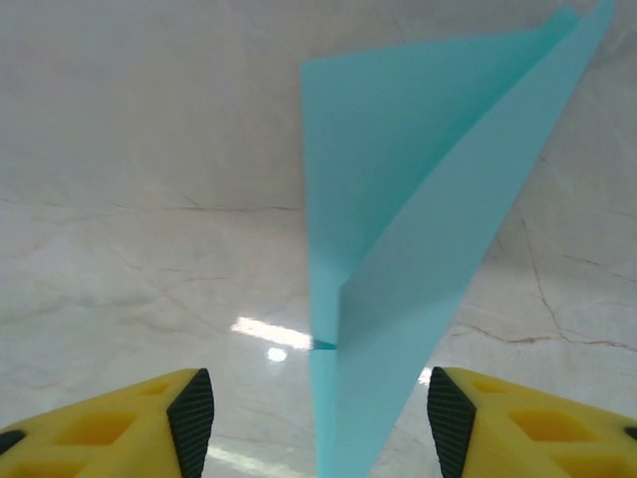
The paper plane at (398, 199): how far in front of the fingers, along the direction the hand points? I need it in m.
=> Close to 0.056 metres.
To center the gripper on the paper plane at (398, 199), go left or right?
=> right
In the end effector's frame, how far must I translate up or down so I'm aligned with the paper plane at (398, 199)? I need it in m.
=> You'd move 0.027 metres up.
